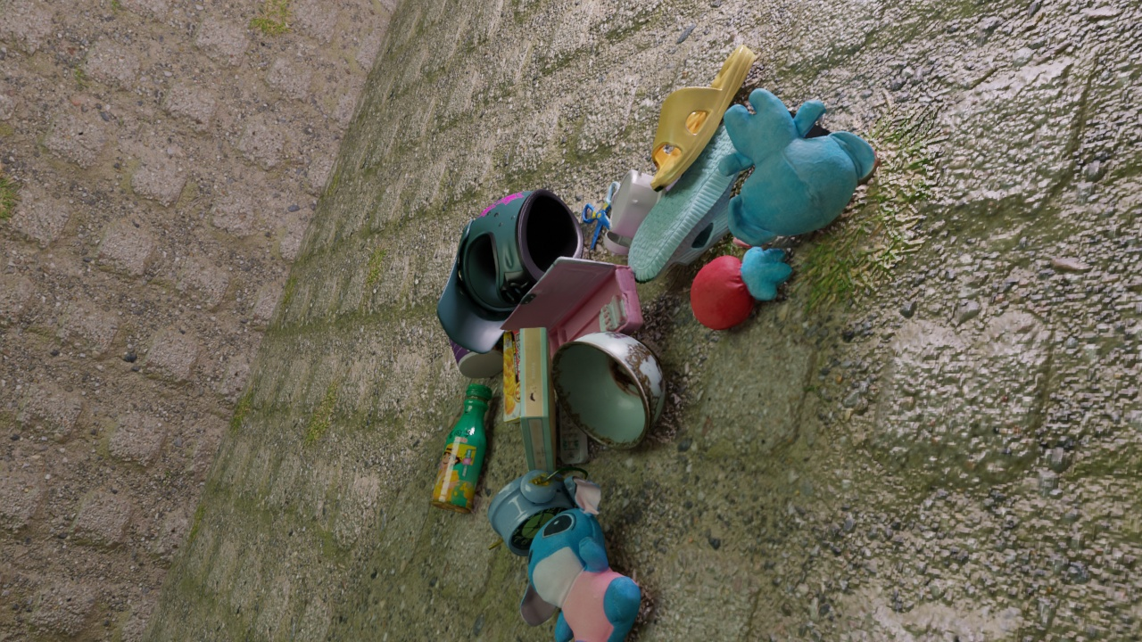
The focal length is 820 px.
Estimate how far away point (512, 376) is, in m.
1.31
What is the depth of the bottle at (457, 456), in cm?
135.8
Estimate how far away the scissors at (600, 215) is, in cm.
135.7
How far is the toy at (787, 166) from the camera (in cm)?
96.7
